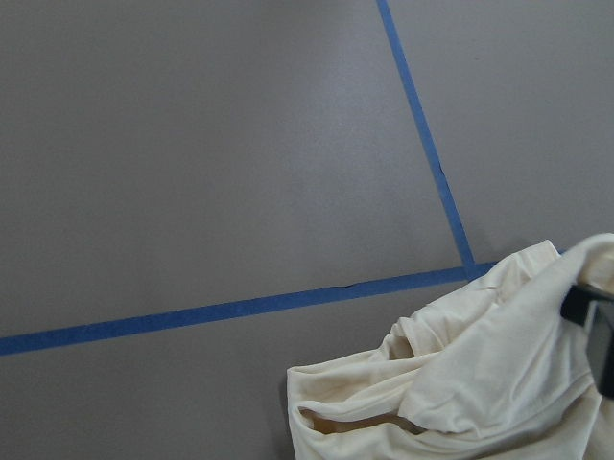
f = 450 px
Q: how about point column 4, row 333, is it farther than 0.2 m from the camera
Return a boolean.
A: true
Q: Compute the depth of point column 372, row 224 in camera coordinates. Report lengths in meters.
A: 0.321 m
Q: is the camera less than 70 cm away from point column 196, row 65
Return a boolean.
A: true
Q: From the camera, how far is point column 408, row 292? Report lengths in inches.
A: 12.1 in
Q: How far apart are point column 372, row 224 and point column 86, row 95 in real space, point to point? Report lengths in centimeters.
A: 22.2 cm
